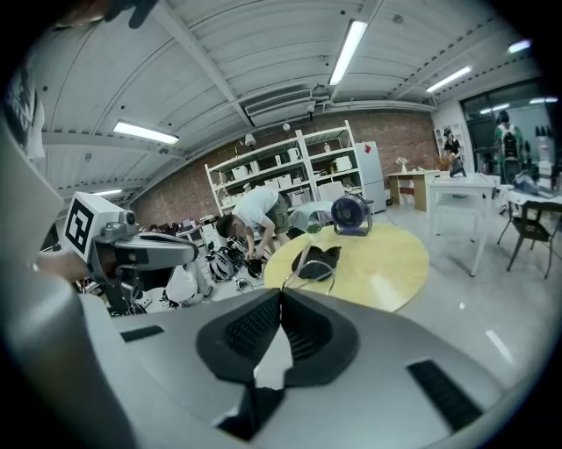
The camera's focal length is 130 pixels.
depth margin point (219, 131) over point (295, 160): 1ft
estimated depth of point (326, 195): 8ft
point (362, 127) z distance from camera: 8ft
